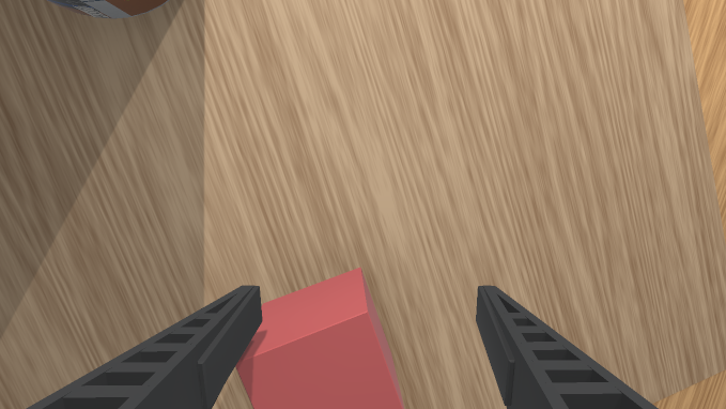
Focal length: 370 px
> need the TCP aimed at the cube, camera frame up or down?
Down.
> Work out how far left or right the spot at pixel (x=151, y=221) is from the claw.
Left by 0.099 m.
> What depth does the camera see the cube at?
~0.132 m.
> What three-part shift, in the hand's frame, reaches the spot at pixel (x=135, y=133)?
Left by 0.102 m, up by 0.058 m and forward by 0.040 m.
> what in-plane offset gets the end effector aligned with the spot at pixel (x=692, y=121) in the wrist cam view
Right by 0.176 m and up by 0.060 m.
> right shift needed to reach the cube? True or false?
False.
